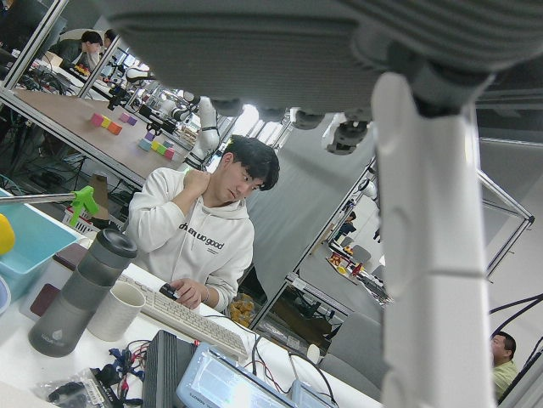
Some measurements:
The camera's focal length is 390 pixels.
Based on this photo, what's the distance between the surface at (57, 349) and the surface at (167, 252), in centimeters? 70.2 centimeters
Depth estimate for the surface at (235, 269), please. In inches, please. 56.6 inches
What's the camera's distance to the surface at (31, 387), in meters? 0.600 meters
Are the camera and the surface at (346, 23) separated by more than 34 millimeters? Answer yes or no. yes
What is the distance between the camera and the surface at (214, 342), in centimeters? 104.3 centimeters
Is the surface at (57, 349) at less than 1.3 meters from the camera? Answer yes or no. yes
